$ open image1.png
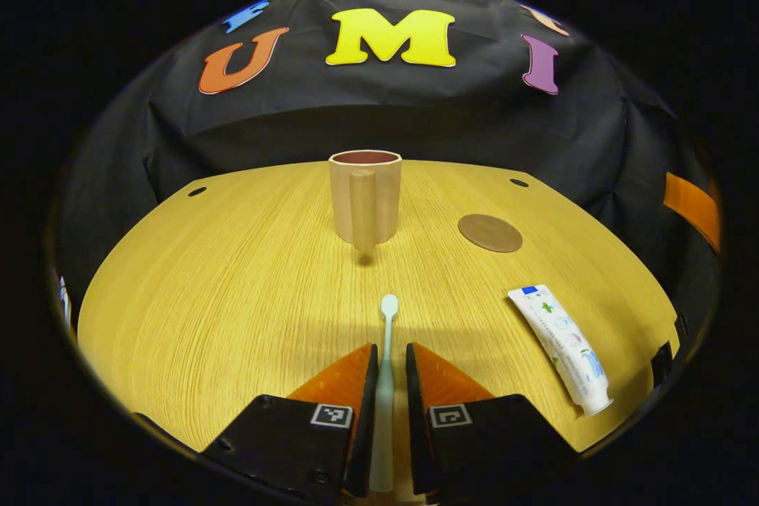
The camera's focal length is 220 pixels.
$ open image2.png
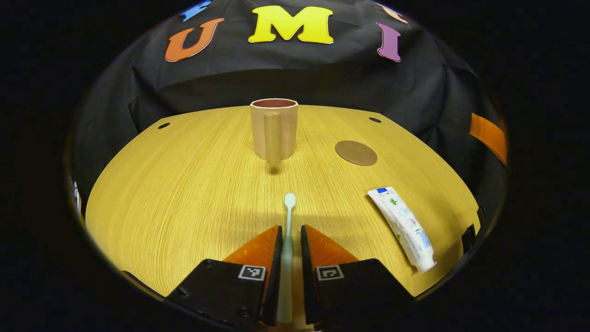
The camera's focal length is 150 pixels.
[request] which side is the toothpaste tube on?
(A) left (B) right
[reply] (B)
